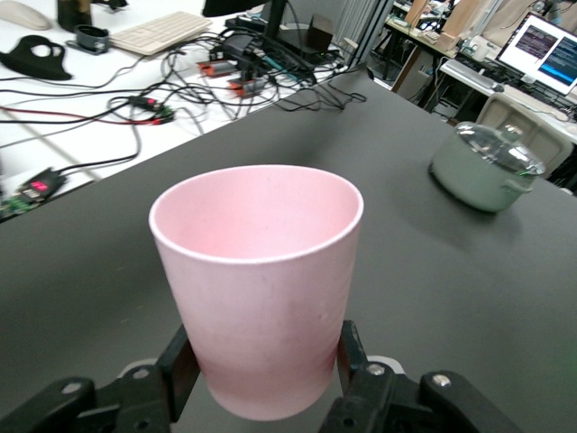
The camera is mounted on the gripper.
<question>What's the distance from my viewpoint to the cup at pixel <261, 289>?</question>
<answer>About 3.6 inches</answer>
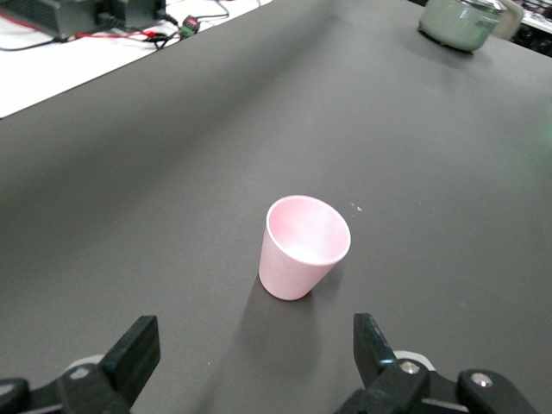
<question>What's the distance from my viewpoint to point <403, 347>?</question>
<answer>About 12.8 inches</answer>
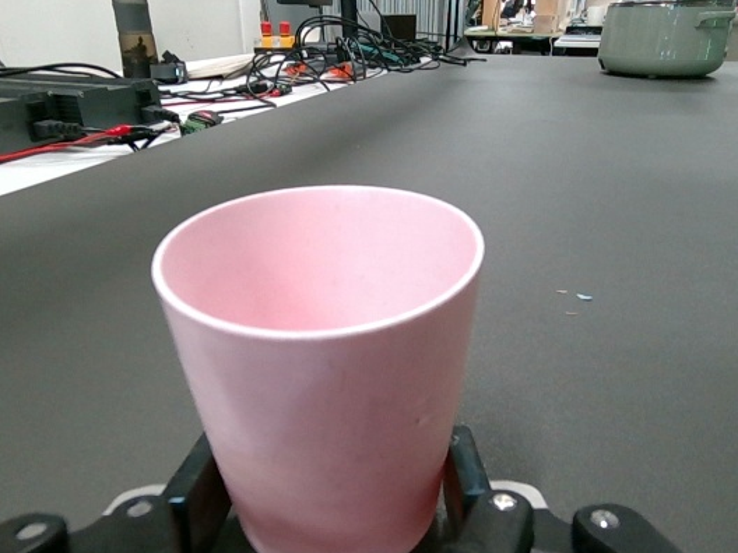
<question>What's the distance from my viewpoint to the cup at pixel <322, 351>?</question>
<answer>About 3.7 inches</answer>
